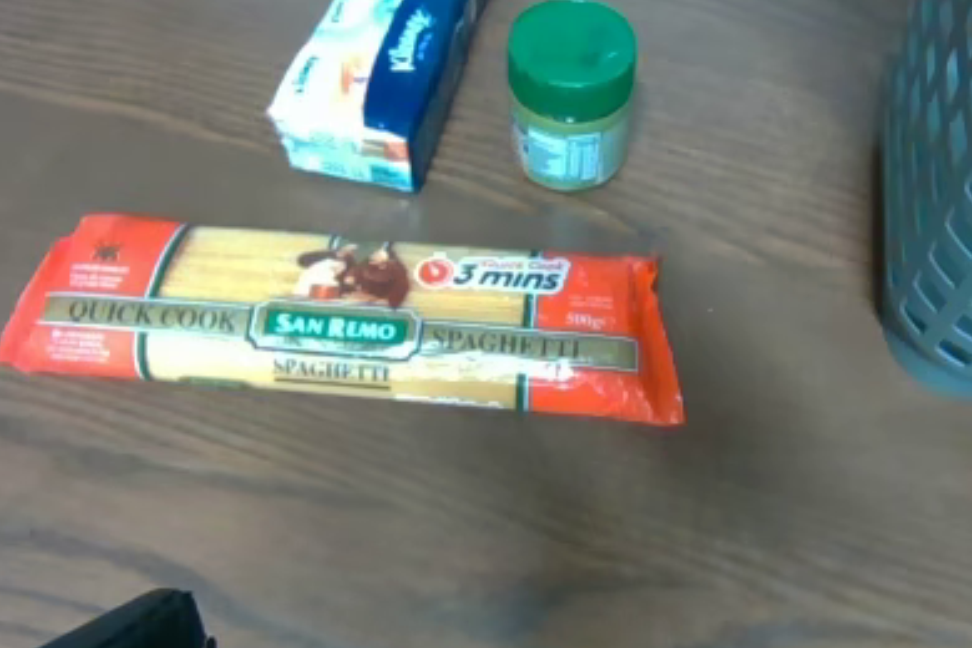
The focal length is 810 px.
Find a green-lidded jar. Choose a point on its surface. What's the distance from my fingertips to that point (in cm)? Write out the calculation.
Where the fingertips would meet: pixel (587, 637), depth ≈ 9.5 cm
Green-lidded jar: pixel (574, 41), depth ≈ 40.4 cm
Ahead = object depth − fingertip depth = 40.4 − 9.5 = 30.9 cm
Right of the fingertips ≈ -1.0 cm
Down from the fingertips ≈ -18.9 cm
Distance = √(ahead² + right² + down²) = √(30.9² + (-1.0)² + (-18.9)²) = 36.2 cm
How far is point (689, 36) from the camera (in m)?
0.533
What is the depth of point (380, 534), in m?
0.367
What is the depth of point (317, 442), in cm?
38.6
